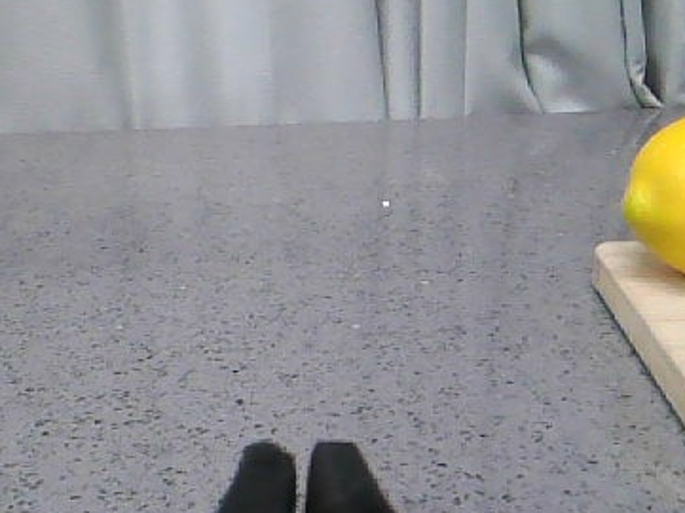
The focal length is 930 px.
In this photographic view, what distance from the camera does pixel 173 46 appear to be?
27.68 inches

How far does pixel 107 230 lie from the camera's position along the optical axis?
19.70 inches

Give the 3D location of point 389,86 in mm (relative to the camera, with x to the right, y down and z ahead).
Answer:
(36, -131, 719)

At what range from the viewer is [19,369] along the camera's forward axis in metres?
0.36

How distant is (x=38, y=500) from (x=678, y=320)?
8.87 inches

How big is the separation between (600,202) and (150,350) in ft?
0.90

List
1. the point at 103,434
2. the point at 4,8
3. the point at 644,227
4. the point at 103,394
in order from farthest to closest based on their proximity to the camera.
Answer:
the point at 4,8, the point at 644,227, the point at 103,394, the point at 103,434

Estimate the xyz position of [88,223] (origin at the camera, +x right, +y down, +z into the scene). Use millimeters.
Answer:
(-141, -18, 514)

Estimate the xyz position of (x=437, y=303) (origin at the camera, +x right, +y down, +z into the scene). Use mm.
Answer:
(41, 20, 405)

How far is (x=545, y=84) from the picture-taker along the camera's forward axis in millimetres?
725

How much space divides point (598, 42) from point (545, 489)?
0.49 meters

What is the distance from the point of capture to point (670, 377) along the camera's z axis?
1.040 feet

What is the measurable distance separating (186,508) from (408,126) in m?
0.47

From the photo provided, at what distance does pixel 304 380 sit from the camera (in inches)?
13.50

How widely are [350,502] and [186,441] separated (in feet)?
0.74

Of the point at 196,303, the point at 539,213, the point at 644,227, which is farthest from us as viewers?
the point at 539,213

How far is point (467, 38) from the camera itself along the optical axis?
2.269 feet

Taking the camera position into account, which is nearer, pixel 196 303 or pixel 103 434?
pixel 103 434

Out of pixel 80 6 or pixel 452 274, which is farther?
pixel 80 6

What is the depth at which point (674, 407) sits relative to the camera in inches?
12.36

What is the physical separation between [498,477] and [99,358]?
16.4cm

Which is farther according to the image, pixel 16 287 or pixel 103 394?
pixel 16 287

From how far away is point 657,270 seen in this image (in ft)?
1.26
